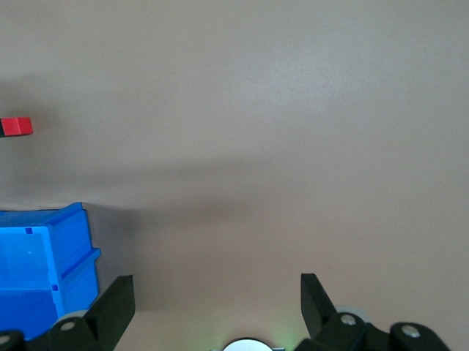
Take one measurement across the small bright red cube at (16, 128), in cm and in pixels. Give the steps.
Real size ≈ 3.7 cm
Endpoints: (16, 117), (17, 135)
Size in pixels = sqrt((17 - 16)^2 + (135 - 117)^2) = 18 px
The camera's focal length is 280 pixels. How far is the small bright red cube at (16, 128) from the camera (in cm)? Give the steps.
Depth = focal length * real size / size in pixels = 280 * 3.7 / 18 = 57.6 cm
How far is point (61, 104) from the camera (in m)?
0.604
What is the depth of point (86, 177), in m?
0.635
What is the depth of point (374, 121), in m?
0.568
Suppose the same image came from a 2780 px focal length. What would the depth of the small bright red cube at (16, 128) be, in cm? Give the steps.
Depth = focal length * real size / size in pixels = 2780 * 3.7 / 18 = 571.4 cm
